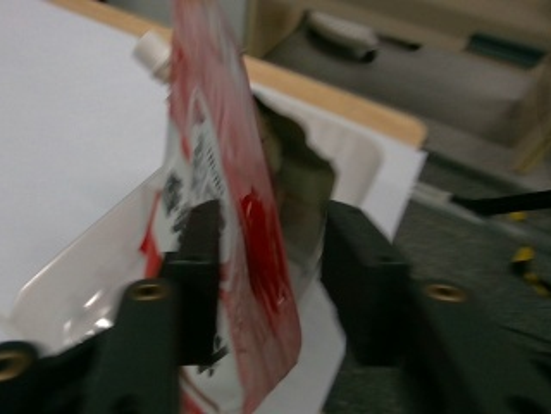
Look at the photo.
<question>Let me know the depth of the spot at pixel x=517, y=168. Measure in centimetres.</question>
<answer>143.1 cm or so.</answer>
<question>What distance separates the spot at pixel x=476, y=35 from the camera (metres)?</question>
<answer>The camera is 1.248 m from the spot at pixel x=476, y=35.</answer>
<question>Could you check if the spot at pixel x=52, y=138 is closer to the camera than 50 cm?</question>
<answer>yes</answer>
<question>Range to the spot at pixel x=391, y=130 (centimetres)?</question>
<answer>I'd estimate 48.3 cm.</answer>
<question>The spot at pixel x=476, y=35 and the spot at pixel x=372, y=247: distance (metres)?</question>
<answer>Just about 1.433 m.</answer>
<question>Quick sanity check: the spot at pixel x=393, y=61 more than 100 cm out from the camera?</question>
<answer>yes</answer>
